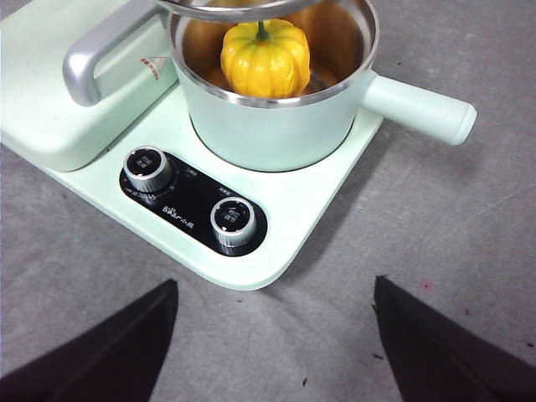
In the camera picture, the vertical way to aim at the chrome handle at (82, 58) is up.
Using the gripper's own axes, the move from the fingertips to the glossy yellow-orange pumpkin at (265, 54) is 1 centimetre left, 7 centimetres up and 23 centimetres forward.
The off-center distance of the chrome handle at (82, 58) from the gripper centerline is 15 centimetres left.
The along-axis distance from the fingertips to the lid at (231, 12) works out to 16 centimetres.
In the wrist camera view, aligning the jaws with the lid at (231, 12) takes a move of 3 centimetres left and 10 centimetres up.
